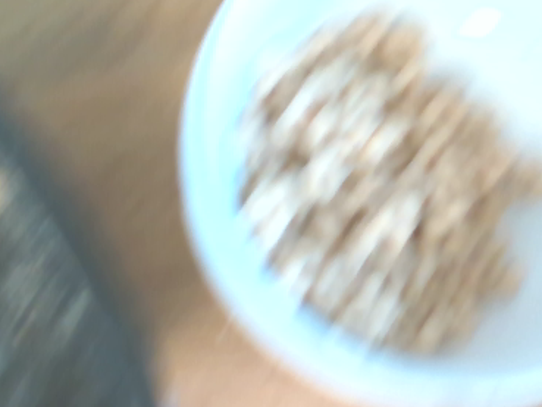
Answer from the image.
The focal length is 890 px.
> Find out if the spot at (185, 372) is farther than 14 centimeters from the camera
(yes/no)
Yes
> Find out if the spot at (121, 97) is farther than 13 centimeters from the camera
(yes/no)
Yes
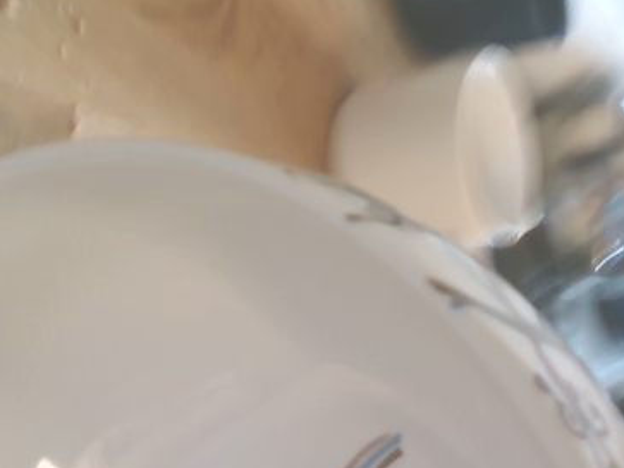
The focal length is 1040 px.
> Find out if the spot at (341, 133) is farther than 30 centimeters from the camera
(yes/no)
Yes
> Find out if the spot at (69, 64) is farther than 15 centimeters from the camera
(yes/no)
Yes
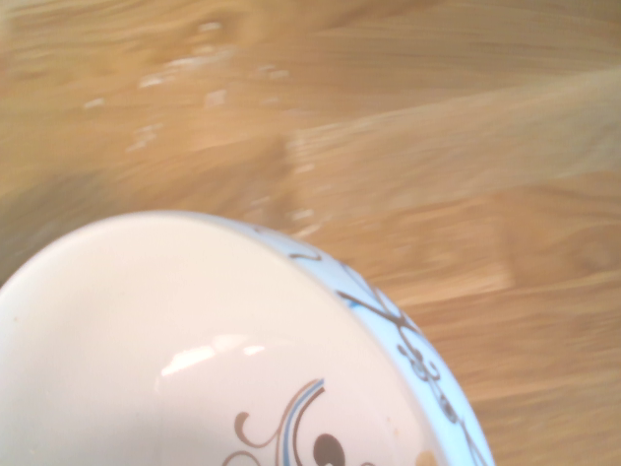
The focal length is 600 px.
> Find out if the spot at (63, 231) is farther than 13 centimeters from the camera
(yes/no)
Yes
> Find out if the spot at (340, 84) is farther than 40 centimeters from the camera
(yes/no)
No
